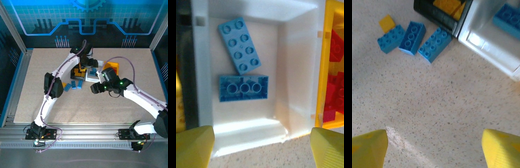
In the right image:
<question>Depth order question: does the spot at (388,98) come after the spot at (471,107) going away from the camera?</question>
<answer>Yes</answer>
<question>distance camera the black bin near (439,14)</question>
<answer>Around 9.9 inches</answer>
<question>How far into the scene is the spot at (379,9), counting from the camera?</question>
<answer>Around 13.6 inches</answer>
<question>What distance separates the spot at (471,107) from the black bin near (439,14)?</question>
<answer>Around 7.1 inches</answer>
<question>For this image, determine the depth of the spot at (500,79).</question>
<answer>Around 9.4 inches</answer>
